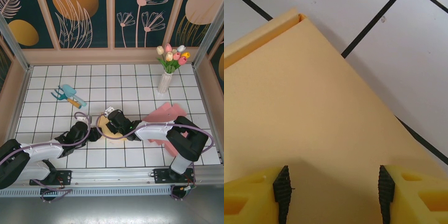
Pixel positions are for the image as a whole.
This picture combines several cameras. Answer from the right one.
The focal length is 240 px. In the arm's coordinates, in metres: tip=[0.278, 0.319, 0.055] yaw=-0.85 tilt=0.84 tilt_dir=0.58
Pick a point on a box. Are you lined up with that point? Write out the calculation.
Box: pixel (285, 112)
Where the gripper would land, going straight down: (331, 179)
Error right in the picture ≈ -0.019 m
Error up in the picture ≈ 0.026 m
Picture right, in the arm's axes = (cos(yaw), sin(yaw)) = (cos(-0.85), sin(-0.85)) = (0.660, -0.751)
Picture up, in the arm's axes = (-sin(yaw), cos(yaw)) = (0.751, 0.660)
Move = error right · picture right + error up · picture up = -0.019 · (0.660, -0.751) + 0.026 · (0.751, 0.660) = (0.007, 0.031) m
Target = tip + move = (0.278, 0.319) + (0.007, 0.031) = (0.285, 0.350) m
Length of the move = √(0.007² + 0.031²) = 0.032 m
Lined up (within 0.02 m)? 0.032 ≥ 0.02, so no
